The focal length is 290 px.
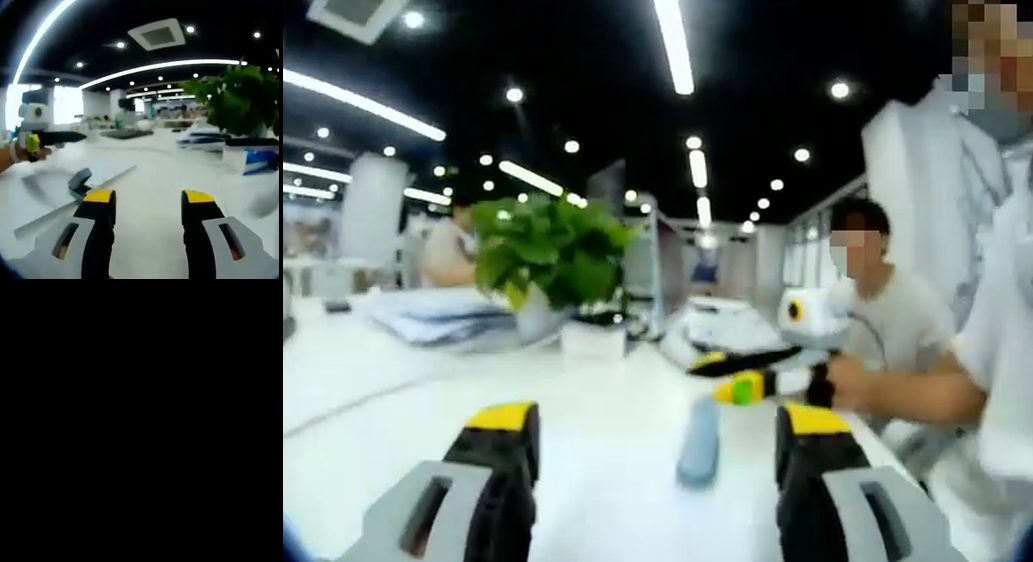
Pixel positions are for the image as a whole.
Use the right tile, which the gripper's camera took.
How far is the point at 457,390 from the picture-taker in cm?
24.0

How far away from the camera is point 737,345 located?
535mm

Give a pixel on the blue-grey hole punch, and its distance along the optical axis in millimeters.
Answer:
[698, 441], 163 millimeters

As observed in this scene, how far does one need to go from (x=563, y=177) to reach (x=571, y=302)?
193.17 inches

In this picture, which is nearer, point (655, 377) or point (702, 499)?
point (702, 499)

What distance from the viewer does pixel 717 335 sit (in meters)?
0.607

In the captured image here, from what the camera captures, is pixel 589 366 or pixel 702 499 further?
pixel 589 366

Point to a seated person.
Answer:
(885, 326)

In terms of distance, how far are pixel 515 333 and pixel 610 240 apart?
0.813ft

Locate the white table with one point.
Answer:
[385,414]

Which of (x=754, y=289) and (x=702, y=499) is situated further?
(x=754, y=289)

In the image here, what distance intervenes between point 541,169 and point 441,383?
500.5cm

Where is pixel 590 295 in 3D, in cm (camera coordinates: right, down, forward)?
(-10.4, 2.3, 44.1)

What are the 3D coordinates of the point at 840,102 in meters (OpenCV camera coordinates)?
(1.883, -1.851, 2.121)

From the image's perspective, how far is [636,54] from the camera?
199.5cm

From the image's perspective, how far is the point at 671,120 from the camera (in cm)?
318.7

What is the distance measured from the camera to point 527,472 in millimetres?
70

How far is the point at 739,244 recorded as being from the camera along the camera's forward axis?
620.9 cm

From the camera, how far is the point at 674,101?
276.2cm

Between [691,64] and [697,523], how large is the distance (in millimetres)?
2906

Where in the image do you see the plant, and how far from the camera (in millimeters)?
[555, 252], 378 millimeters
